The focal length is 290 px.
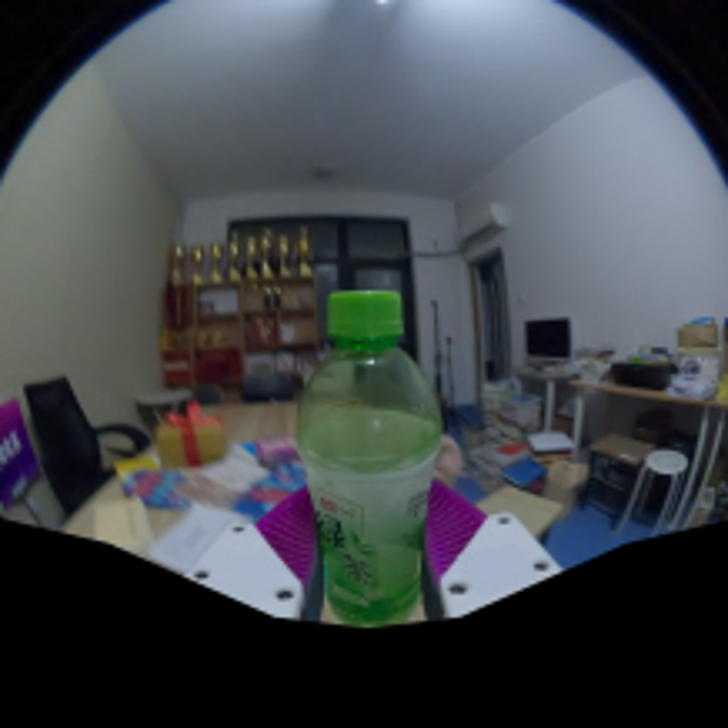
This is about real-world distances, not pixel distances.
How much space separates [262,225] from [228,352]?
151.3 centimetres

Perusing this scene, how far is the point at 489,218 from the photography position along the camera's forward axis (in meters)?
2.622

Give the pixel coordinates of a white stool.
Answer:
[666, 462]

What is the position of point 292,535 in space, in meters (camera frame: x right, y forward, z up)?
(-0.025, 0.087, -0.060)

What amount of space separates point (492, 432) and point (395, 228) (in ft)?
8.828

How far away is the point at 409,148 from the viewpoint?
7.540ft

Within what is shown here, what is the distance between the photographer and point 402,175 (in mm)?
2853

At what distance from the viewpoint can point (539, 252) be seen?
2.148 metres

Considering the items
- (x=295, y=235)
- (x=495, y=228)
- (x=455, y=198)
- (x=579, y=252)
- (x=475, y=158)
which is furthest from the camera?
(x=455, y=198)

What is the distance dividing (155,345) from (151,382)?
37.7 centimetres

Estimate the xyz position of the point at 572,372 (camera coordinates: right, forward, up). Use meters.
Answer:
(1.582, 1.797, -0.066)

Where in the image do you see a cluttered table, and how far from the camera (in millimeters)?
(178, 492), 444 millimeters

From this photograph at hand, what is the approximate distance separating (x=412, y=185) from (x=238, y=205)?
84.03 inches

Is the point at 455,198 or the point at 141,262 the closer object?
the point at 141,262

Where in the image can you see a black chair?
(61,449)

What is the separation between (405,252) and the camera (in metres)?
3.449

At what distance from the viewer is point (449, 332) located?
11.752ft

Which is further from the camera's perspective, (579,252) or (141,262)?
(141,262)

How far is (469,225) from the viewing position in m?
3.122

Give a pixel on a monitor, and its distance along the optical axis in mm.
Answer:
(549, 338), 2145 mm

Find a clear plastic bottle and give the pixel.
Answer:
(369, 475)

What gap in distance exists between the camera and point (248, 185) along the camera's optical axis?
269.1 cm
